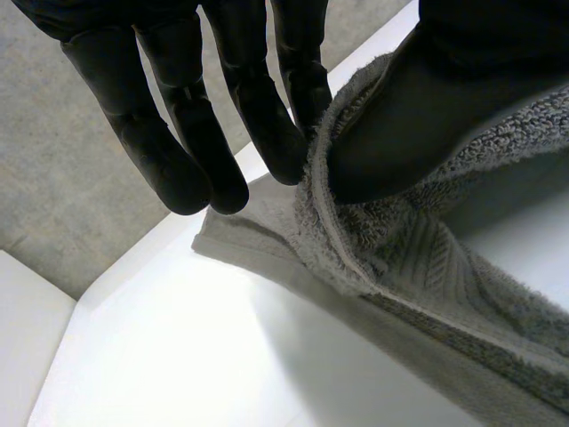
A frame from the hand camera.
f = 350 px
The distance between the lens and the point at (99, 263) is 64 cm.
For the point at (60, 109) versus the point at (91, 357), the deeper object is the point at (60, 109).
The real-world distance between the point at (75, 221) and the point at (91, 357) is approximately 30 cm.
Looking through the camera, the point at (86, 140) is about 58 cm away.
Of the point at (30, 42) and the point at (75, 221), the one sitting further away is the point at (75, 221).
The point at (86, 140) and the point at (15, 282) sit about 25 cm from each other.
